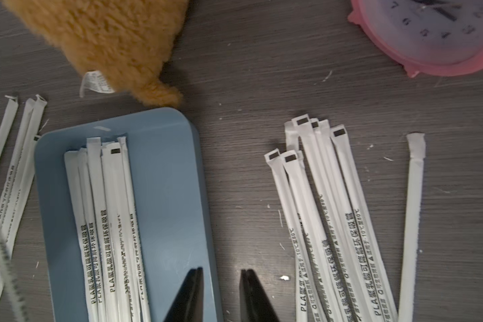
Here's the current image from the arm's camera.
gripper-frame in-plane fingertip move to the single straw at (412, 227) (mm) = 158 right, 54 down
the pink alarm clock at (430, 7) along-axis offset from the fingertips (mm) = 124
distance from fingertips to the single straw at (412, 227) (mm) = 188
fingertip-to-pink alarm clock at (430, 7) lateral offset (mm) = 143 right
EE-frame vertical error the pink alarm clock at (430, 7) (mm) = 101 up
